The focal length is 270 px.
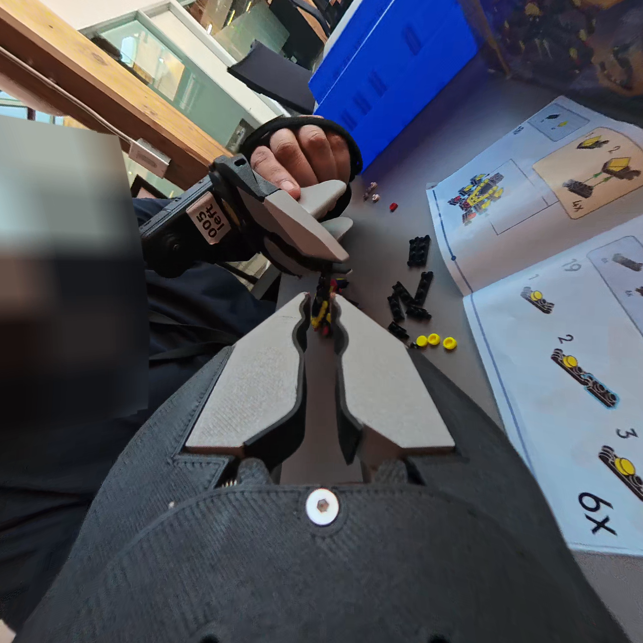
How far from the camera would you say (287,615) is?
38 mm

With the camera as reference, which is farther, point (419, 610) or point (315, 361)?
point (315, 361)

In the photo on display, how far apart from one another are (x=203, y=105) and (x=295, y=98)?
420.5 centimetres

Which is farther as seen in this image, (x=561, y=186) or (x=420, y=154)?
(x=420, y=154)

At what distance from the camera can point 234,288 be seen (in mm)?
466

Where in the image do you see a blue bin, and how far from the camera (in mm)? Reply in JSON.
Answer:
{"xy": [393, 62], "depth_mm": 293}

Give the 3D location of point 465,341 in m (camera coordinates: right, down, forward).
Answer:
(0.093, 0.013, 0.174)

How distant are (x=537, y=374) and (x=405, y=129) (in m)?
0.351

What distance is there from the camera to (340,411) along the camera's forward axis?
75 mm

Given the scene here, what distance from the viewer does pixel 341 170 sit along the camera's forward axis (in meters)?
0.226

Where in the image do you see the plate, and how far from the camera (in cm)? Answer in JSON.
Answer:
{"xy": [323, 285], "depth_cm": 16.4}

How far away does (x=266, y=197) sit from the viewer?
0.165m

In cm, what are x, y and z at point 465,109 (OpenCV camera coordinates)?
(14.6, -21.6, 27.4)

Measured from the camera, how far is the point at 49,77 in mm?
825

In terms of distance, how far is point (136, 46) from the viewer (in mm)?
3379

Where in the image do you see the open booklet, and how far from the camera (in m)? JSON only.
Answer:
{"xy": [557, 348], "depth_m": 0.134}

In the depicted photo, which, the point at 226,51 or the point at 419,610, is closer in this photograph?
the point at 419,610

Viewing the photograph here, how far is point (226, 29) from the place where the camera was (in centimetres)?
460.1

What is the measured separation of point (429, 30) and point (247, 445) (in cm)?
40.9

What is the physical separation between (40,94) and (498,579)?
144.3 cm
